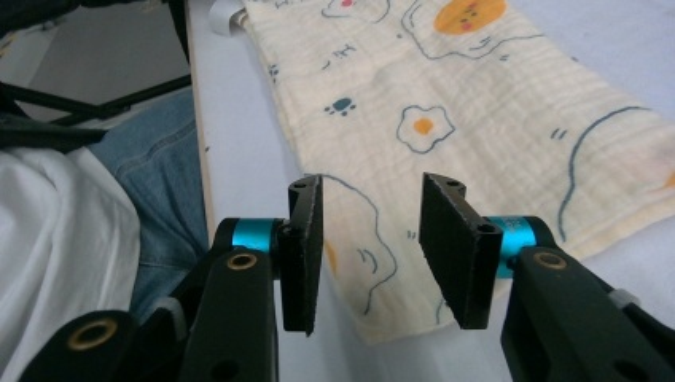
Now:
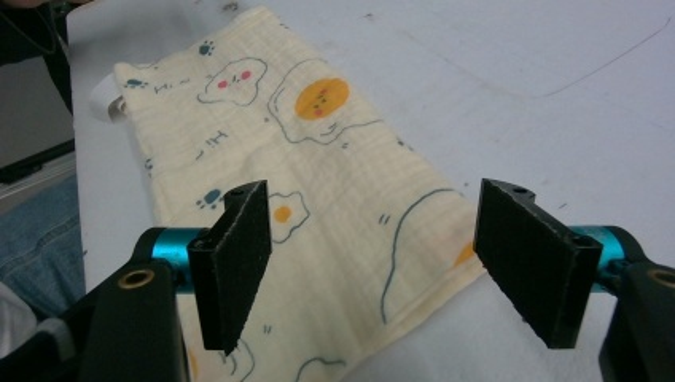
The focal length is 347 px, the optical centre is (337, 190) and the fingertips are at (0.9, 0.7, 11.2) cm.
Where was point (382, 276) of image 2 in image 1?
[558, 192]
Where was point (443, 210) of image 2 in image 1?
[642, 128]
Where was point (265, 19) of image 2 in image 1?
out of view
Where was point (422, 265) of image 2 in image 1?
[616, 182]
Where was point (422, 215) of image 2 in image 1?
[613, 131]
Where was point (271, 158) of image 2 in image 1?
[407, 72]
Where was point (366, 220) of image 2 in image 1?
[533, 134]
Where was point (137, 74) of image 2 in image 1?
out of view
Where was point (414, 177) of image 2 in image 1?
[597, 93]
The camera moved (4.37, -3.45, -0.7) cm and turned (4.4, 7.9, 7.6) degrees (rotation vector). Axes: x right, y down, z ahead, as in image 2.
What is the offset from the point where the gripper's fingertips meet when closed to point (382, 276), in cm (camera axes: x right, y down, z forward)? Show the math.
Match in image 1: (558, 192)
Lens distortion: small
With the camera's turn undone = (558, 192) rotated by (-4.4, -7.9, -7.6) degrees = (496, 193)
Parallax in x = 496 - 382 = 114 px
Pixels from centre = 496 - 337 = 159 px
Depth = (focal length * move right - pixels from centre * move ahead) / parallax = (347 * 4.37 - 159 * (-0.7)) / 114 = (1516.39 - (-111.3)) / 114 = 1627.69 / 114 = 14.3 cm
Right of the camera = (x - centre x) * depth / focal length = (382 - 337) * 14.3 / 347 = 1.9 cm
Down from the camera = (y - centre y) * depth / focal length = (276 - 190) * 14.3 / 347 = 3.5 cm
From the fingertips = (right, down, depth) - fingertips = (1.9, 3.5, 14.3) - (0.9, 0.7, 11.2) = (1.0, 2.8, 3.1) cm
Between the fingers? no
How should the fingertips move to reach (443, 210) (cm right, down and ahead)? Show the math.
Match in image 1: (642, 128)
Lens distortion: small
With the camera's turn undone = (642, 128) rotated by (-4.4, -7.9, -7.6) degrees = (555, 128)
Parallax in x = 555 - 443 = 112 px
Pixels from centre = 555 - 337 = 218 px
Depth = (focal length * move right - pixels from centre * move ahead) / parallax = (347 * 4.37 - 218 * (-0.7)) / 112 = (1516.39 - (-152.6)) / 112 = 1668.99 / 112 = 14.9 cm
Right of the camera = (x - centre x) * depth / focal length = (443 - 337) * 14.9 / 347 = 4.6 cm
Down from the camera = (y - centre y) * depth / focal length = (210 - 190) * 14.9 / 347 = 0.9 cm
From the fingertips = (right, down, depth) - fingertips = (4.6, 0.9, 14.9) - (0.9, 0.7, 11.2) = (3.7, 0.2, 3.7) cm
Between the fingers? no
